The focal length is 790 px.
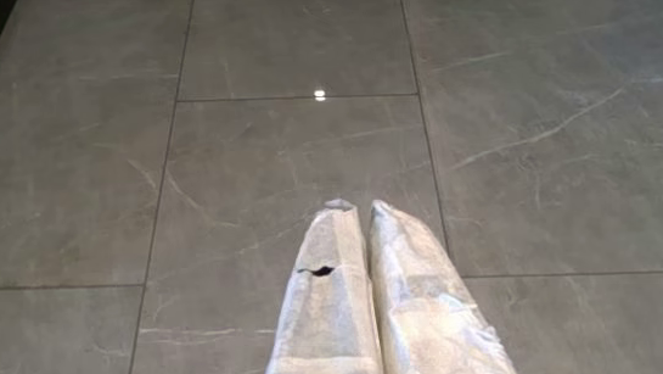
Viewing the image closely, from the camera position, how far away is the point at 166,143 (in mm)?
1243

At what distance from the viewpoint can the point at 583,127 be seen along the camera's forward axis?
1.27m

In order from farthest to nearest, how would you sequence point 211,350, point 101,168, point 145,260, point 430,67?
point 430,67 → point 101,168 → point 145,260 → point 211,350

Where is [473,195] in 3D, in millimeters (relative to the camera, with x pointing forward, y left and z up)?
(1150, -201, -15)

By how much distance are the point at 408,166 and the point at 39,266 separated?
0.54 meters

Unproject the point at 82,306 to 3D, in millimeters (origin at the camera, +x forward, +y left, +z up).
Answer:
(989, 317, -152)

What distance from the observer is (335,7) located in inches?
61.24

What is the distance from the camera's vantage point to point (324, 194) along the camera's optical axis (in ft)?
3.71

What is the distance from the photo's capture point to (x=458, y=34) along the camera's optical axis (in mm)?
1477

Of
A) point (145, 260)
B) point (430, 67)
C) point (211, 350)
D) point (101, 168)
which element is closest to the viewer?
point (211, 350)

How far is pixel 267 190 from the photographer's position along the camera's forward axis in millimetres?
1158

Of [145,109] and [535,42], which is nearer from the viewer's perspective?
[145,109]

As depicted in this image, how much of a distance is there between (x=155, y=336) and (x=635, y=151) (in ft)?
2.50

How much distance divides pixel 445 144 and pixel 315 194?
231 millimetres

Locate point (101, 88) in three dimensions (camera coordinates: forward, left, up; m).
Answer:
(1.353, 0.389, 0.164)

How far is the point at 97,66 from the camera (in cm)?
140.5

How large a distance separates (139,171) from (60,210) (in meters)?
0.13

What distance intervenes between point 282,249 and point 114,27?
681mm

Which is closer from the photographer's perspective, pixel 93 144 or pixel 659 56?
pixel 93 144

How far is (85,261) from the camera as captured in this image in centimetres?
104.9

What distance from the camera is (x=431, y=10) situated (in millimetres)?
1546

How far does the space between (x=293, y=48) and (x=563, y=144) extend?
0.50 meters

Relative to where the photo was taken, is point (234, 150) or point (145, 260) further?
point (234, 150)
